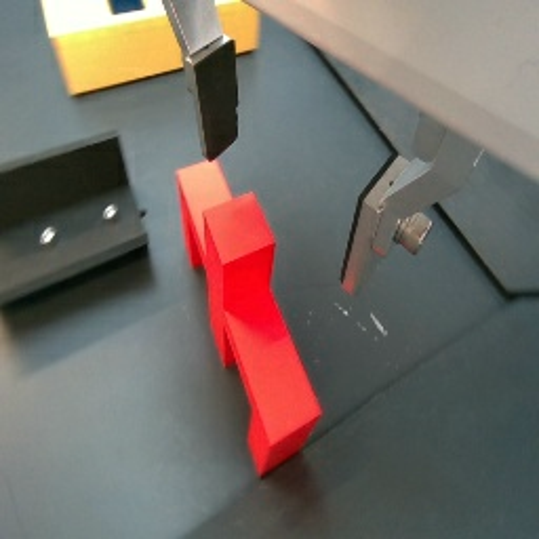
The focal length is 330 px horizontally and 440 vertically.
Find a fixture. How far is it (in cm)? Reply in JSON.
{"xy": [64, 222], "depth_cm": 28.2}
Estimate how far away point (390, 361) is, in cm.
26.0
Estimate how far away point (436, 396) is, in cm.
21.9
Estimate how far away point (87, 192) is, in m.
0.290
